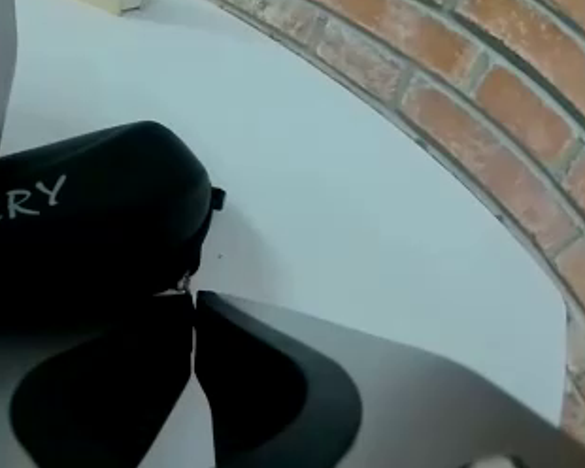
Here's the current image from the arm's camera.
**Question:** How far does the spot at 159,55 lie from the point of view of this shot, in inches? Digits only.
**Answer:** 8.7

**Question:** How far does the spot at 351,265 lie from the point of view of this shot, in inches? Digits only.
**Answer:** 7.3

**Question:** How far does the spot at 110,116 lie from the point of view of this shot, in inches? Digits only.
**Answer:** 6.2

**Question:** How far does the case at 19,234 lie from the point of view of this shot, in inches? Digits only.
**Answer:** 2.1

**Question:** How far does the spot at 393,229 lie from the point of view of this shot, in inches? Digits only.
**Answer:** 8.6

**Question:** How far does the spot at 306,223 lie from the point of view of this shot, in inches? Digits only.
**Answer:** 7.3

